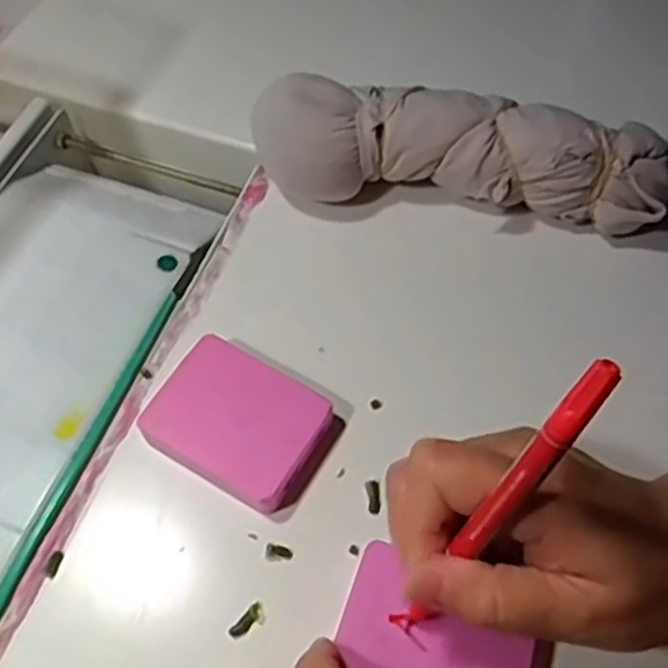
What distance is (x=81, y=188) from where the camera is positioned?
16.17 inches

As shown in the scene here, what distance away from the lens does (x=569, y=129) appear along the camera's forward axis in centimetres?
37.1

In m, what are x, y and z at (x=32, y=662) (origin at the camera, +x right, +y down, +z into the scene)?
(-0.116, 0.127, 0.296)

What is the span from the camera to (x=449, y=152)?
373 mm

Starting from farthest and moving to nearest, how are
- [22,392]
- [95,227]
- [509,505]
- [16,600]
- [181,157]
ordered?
[181,157], [95,227], [22,392], [16,600], [509,505]

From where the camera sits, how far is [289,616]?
0.30 m

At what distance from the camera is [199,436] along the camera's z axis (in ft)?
1.06

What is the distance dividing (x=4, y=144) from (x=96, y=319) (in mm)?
140

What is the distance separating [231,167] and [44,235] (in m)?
0.12

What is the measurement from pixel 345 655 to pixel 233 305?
0.570 feet

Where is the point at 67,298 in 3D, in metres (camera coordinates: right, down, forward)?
(-0.128, -0.017, 0.365)

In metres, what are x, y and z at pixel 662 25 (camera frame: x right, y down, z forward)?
(0.241, -0.226, 0.559)

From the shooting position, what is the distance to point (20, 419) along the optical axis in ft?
1.10

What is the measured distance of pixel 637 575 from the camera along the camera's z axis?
9.68 inches

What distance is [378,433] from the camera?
0.34m

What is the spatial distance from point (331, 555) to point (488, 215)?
193 mm

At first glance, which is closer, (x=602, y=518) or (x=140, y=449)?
(x=602, y=518)

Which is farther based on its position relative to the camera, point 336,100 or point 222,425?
point 336,100

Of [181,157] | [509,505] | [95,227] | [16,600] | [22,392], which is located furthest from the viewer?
[181,157]

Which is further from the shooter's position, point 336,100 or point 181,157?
point 181,157

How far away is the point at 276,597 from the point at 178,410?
0.285 feet

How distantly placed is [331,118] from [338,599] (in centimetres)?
21.6

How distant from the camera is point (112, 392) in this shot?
1.136ft
